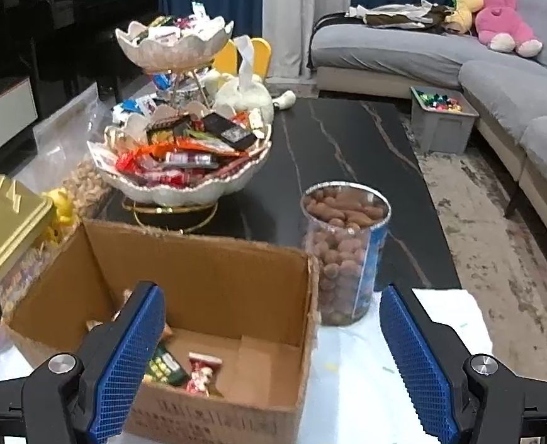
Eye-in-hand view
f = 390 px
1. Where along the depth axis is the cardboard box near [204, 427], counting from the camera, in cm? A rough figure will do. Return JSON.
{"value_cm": 26}
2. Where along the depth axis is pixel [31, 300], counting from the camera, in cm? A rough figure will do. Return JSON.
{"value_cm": 28}
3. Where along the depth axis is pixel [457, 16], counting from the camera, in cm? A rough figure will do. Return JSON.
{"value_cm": 192}
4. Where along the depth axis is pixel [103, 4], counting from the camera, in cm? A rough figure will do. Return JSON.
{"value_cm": 168}
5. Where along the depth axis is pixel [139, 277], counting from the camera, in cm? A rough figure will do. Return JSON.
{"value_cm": 39}
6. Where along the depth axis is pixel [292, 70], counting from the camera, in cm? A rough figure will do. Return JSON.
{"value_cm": 248}
